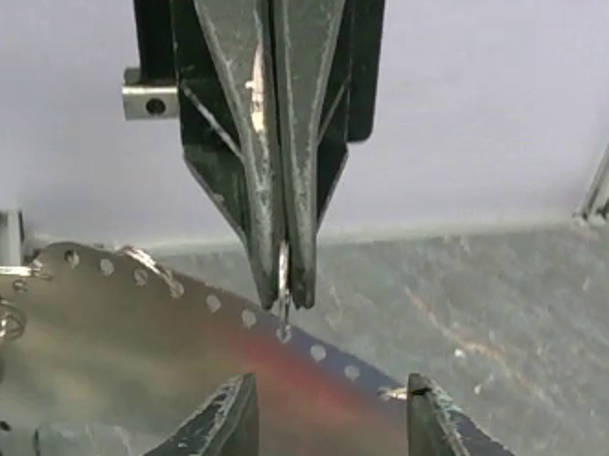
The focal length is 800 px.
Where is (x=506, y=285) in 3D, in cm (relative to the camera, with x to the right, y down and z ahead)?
(21.8, 6.3, 84.3)

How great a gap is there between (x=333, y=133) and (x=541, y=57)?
72.2cm

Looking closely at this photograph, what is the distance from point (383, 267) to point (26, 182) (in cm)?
37.3

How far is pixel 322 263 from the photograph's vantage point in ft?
2.723

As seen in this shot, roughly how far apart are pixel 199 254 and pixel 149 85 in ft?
1.957

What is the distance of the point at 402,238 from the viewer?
0.889 meters

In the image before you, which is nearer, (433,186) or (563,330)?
(563,330)

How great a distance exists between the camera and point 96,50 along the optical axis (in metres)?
0.757

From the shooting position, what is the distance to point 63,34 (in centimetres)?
74.1

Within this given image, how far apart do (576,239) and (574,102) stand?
165 millimetres

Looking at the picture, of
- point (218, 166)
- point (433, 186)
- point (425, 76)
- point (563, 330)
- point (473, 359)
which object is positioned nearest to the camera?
point (218, 166)

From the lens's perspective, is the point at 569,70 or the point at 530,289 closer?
the point at 530,289

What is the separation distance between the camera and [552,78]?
0.924 meters

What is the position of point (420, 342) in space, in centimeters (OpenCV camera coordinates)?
(11.1, 11.0, 75.0)

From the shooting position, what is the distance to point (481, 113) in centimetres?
92.4

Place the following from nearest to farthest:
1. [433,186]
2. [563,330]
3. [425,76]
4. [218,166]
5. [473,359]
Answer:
[218,166], [473,359], [563,330], [425,76], [433,186]

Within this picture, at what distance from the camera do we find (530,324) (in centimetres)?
79.7

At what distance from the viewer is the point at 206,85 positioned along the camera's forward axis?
234 millimetres

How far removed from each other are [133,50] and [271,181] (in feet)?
2.000

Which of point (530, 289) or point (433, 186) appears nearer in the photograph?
point (530, 289)

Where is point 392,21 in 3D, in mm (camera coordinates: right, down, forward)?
(91, -208, 825)

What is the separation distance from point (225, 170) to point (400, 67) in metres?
0.653

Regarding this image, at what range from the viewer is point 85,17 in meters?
0.737
